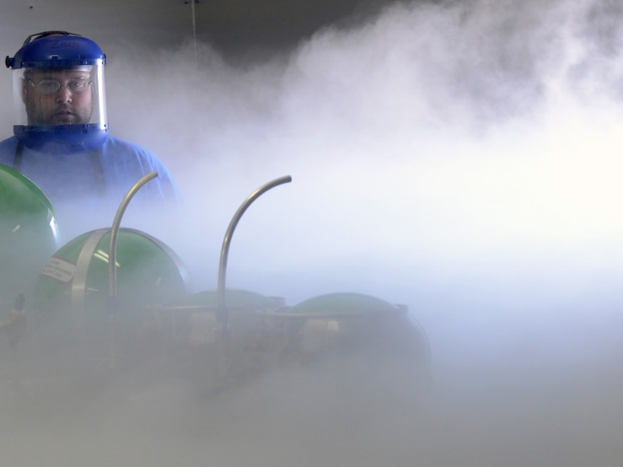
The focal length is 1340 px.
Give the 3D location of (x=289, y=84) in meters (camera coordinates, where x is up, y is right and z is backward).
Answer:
(0.65, -0.10, -5.84)

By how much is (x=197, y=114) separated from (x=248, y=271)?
6.15 ft

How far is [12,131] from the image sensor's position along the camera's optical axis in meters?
5.45

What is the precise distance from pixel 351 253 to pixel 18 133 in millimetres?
1132

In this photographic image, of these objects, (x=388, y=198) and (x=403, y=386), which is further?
(x=388, y=198)

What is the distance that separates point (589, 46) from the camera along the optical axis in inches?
214

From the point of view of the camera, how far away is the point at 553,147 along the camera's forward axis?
17.9 feet

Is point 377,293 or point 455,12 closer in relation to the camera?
point 377,293

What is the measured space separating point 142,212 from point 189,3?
1.94m

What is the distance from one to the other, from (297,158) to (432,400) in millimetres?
3260

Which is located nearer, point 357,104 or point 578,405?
point 578,405

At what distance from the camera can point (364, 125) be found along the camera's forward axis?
575cm

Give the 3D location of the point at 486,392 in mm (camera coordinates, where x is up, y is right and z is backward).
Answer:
(-309, 339, -2644)

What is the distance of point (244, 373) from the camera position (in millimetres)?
2645

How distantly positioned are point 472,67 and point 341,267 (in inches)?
69.7

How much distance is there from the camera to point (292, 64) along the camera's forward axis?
5.83 metres

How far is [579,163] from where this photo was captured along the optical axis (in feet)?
17.8

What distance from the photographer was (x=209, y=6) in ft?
19.1

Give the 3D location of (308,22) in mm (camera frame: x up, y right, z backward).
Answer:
(911, -16, -5795)

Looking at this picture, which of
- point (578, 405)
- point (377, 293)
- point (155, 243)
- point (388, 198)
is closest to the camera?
point (578, 405)

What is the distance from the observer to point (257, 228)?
15.8 feet

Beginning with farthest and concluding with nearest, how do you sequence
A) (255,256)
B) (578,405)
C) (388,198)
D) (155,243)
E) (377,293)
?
(388,198) > (255,256) > (377,293) > (155,243) > (578,405)

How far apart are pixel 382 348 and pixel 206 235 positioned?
6.64 ft
